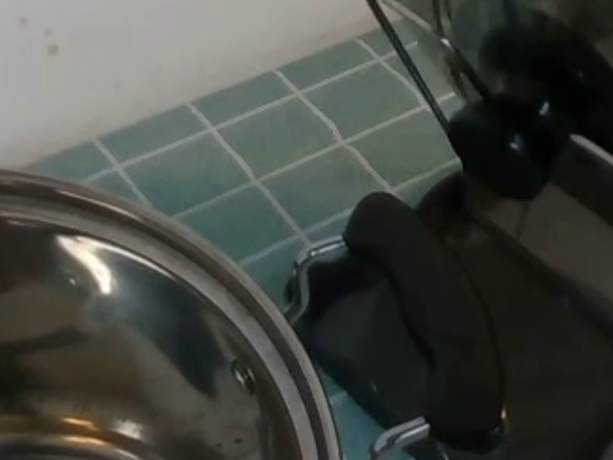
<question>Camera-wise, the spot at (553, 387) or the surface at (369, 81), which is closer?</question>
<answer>The spot at (553, 387)</answer>
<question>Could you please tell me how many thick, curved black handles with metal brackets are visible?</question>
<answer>There is one thick, curved black handle with metal brackets.</answer>
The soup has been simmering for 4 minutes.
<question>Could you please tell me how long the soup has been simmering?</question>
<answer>The soup has been simmering for 4 minutes.</answer>
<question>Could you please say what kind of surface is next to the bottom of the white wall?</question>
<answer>A green tiled surface with pale grout lines is next to the bottom of the white wall.</answer>
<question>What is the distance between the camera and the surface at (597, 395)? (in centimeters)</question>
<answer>~46.3cm</answer>
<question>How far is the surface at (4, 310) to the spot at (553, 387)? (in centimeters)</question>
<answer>~22.0cm</answer>
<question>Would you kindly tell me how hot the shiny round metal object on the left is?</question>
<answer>Sorry, the photo can't show its temperature.</answer>
